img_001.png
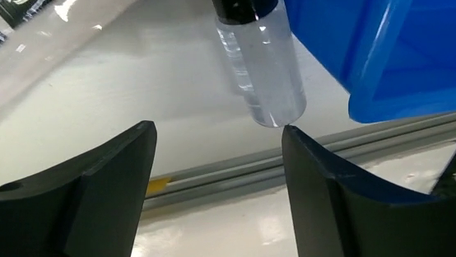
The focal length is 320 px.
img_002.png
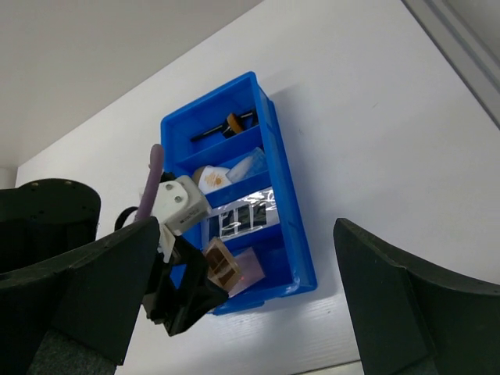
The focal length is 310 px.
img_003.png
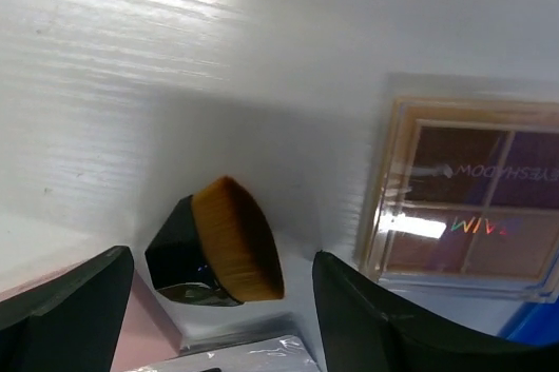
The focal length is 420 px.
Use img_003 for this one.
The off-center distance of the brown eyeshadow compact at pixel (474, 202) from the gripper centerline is 0.082 metres right.
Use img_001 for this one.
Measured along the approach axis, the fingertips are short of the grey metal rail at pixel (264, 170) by 0.038 metres.
